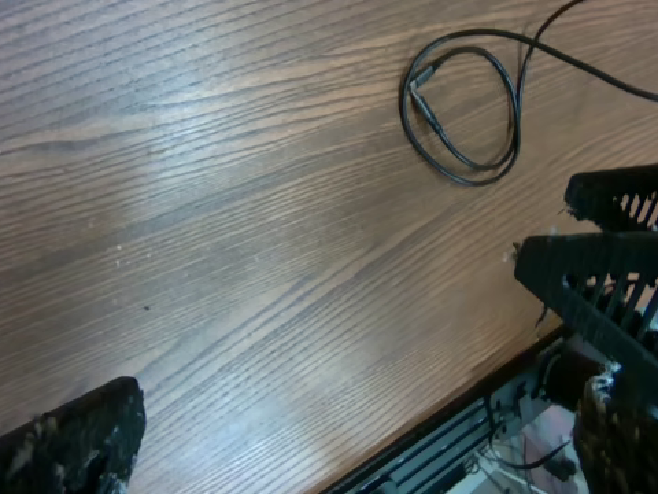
In terms of depth, which comes first from the camera: the spot at 347,240 or the spot at 455,405?
The spot at 347,240 is closer to the camera.
What's farther from the viewpoint: the spot at 465,170 or the spot at 326,91?
My answer is the spot at 465,170.
closer one? the spot at 187,281 / the spot at 468,66
The spot at 187,281 is the nearer one.
Estimate the camera's range to the spot at 158,443.
Maybe 354 mm.
If I drew a straight line from the spot at 187,281 to the spot at 465,170, how long would it be?
Close to 273 mm.
